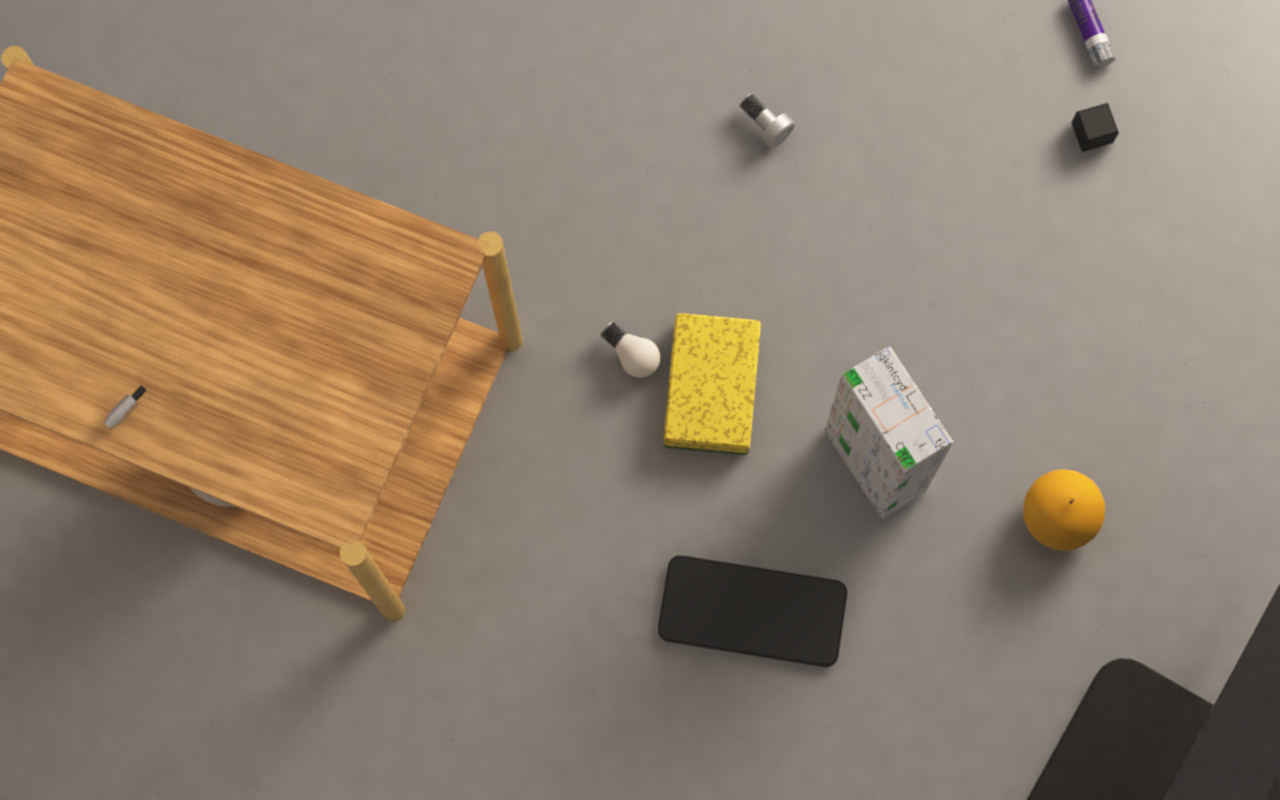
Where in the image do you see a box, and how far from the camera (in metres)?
(886, 432), 1.719 metres

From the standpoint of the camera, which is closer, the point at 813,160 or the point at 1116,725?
the point at 1116,725

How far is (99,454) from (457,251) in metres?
0.409

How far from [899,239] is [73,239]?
0.676m

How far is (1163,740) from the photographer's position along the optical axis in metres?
1.836

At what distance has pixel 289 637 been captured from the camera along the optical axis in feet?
6.132

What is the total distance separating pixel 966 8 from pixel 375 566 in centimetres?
72.3

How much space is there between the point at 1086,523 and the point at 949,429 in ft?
0.466

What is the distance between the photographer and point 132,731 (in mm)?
1852

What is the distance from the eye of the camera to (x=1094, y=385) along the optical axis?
191.5cm

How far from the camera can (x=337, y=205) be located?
168.1 centimetres

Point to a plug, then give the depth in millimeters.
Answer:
(123, 408), 1634 millimeters

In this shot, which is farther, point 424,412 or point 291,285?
point 424,412

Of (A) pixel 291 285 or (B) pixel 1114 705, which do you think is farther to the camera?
(B) pixel 1114 705

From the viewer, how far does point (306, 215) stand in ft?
5.509

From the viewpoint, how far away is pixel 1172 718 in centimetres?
184.0

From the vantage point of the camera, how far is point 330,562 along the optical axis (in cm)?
187.5

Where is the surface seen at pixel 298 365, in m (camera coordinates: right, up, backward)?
(-0.240, 0.024, -1.652)

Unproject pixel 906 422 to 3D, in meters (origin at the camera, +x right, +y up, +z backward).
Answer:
(0.195, -0.016, -1.721)
